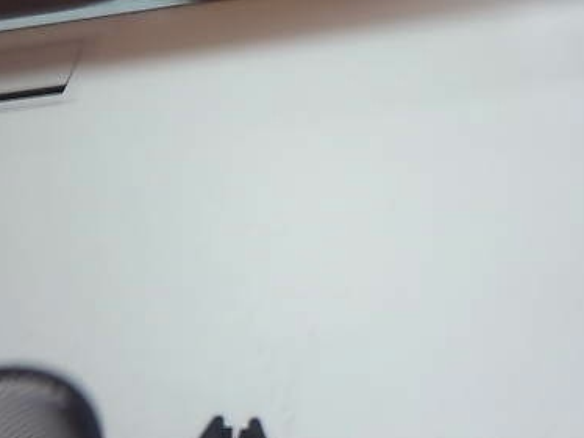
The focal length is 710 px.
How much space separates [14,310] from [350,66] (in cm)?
30.8

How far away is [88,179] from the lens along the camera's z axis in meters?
0.502

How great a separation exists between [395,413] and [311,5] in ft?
1.431

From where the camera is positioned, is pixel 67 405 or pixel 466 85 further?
pixel 466 85

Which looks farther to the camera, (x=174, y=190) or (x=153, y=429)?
(x=174, y=190)

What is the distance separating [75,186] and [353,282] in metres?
0.221

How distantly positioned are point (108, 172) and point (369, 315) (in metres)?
0.231

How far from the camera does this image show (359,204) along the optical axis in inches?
17.25

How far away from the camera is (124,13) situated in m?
0.705

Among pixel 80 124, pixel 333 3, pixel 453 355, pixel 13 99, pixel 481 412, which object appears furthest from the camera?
pixel 333 3

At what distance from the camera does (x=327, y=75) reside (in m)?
0.557

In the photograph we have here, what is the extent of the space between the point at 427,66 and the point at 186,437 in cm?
33.8

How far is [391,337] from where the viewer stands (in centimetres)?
36.0

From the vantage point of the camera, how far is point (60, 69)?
0.635m

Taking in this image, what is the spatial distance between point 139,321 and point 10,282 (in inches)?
3.82

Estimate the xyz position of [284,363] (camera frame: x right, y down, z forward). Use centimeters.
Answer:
(-0.3, 7.1, 35.8)

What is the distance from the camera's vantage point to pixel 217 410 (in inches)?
13.57

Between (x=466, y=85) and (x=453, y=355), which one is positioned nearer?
(x=453, y=355)

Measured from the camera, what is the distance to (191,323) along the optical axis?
15.28 inches

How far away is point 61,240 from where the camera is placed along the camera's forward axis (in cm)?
45.8

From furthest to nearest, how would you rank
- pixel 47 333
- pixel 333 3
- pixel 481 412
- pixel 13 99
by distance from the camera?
pixel 333 3 > pixel 13 99 > pixel 47 333 > pixel 481 412

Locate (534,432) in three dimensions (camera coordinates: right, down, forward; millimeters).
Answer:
(104, 91, 311)

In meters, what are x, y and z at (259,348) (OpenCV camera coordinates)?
(-0.016, 0.066, 0.368)
